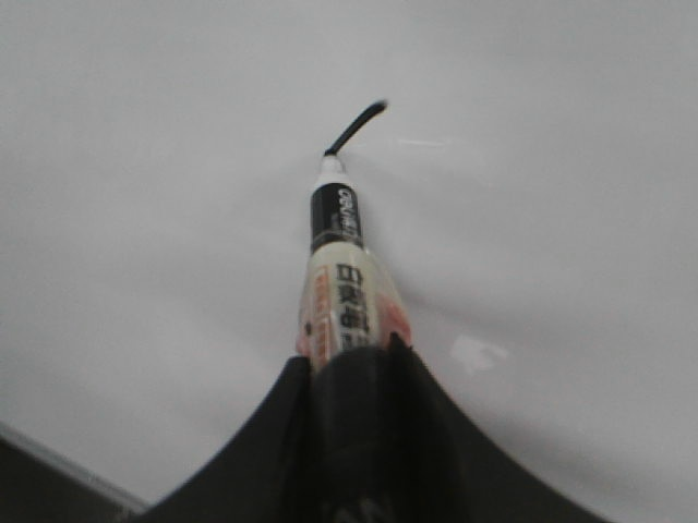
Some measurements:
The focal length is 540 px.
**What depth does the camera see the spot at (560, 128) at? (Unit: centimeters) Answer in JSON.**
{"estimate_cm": 15.8}

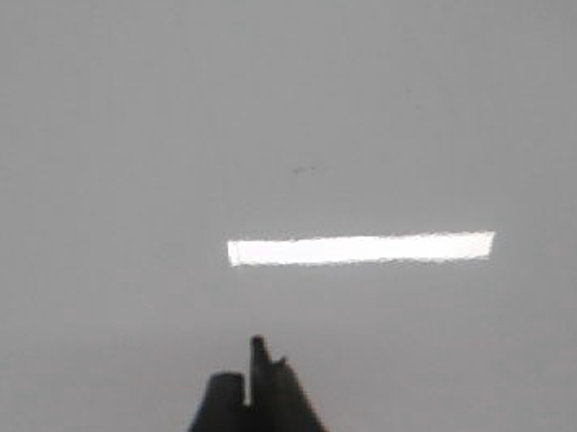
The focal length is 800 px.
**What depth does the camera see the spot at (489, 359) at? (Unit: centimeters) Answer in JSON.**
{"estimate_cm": 31.5}

